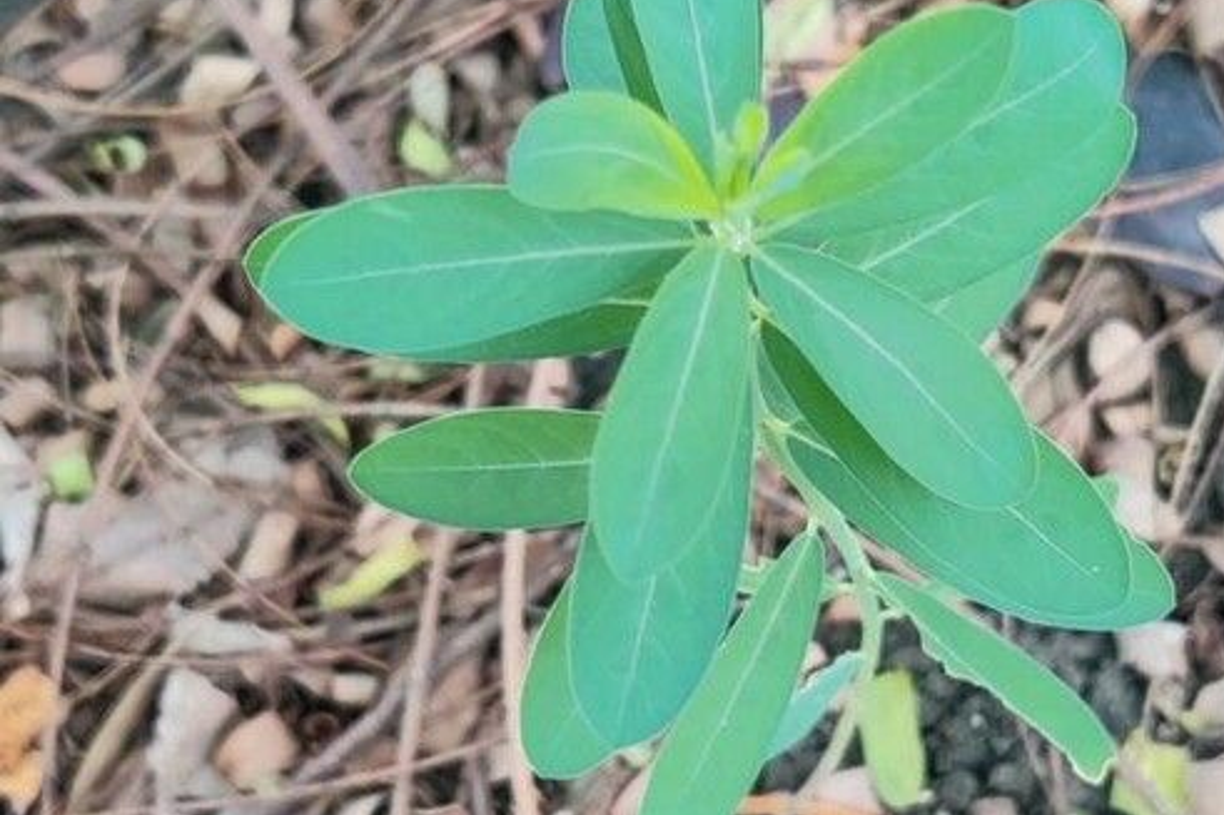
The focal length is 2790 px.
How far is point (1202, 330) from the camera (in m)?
0.392
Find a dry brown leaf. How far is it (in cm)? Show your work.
Location: (143, 542)
Endpoints: (33, 564), (248, 522)
Apparent size = sqrt((248 - 33)**2 + (564 - 522)**2) = 219 px
True size ~ 3.1 cm
Distance = focal length * true size / apparent size = 2790 * 3.1 / 219 = 39.5 cm
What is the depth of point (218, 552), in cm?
39.1
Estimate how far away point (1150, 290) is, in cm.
39.6
